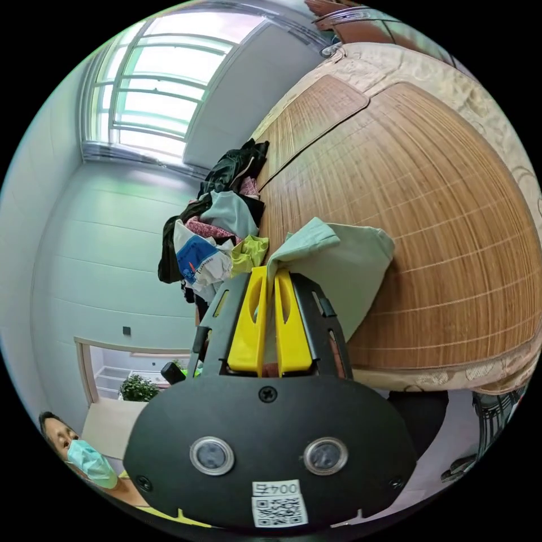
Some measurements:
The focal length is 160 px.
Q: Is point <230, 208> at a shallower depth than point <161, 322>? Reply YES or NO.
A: YES
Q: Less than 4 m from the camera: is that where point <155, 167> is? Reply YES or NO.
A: YES
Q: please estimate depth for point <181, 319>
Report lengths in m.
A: 2.02 m
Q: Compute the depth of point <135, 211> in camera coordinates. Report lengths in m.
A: 1.81 m
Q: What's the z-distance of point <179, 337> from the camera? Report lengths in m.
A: 1.94 m
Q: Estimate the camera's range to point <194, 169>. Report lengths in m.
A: 2.15 m
